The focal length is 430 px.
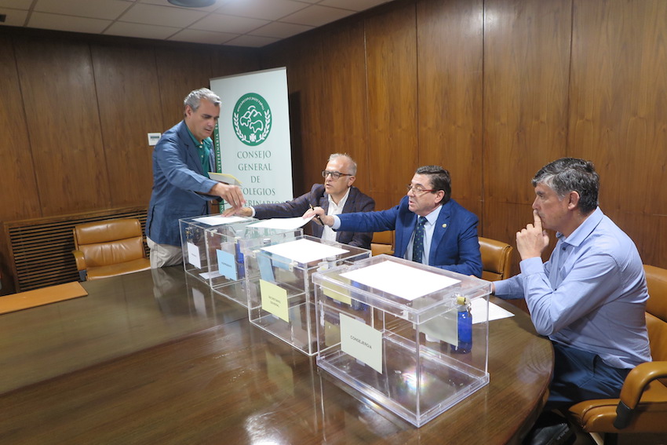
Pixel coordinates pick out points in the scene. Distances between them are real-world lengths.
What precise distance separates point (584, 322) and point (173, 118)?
4572mm

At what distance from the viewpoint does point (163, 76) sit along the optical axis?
4.73 m

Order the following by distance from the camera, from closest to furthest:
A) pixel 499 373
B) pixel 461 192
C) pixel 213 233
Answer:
pixel 499 373
pixel 213 233
pixel 461 192

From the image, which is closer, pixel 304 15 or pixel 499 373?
pixel 499 373

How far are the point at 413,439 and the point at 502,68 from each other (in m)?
2.84

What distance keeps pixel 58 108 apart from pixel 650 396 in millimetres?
4950

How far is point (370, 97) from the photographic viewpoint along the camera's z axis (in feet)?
13.2

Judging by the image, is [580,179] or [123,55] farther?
[123,55]

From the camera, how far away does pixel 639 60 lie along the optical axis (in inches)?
94.0

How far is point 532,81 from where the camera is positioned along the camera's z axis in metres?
2.88

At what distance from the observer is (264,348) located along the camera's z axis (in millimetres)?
1294

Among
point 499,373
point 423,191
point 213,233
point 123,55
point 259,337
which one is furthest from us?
point 123,55

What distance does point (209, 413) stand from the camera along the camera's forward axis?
99 cm

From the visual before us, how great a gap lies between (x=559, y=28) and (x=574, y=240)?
1.83 metres

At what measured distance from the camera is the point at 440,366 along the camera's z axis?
1.12 metres

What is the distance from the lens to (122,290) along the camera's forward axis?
1.91 m

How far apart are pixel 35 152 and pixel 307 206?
296 centimetres

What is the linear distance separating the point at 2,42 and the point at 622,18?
486 cm

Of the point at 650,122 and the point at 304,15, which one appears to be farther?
the point at 304,15

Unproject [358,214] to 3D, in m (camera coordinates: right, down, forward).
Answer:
(0.14, -0.05, 2.47)

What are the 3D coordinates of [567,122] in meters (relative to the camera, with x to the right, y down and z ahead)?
(1.49, -0.64, 2.74)

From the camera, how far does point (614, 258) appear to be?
1.37 metres

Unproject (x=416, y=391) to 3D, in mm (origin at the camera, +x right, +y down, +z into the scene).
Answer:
(183, 373, 949)
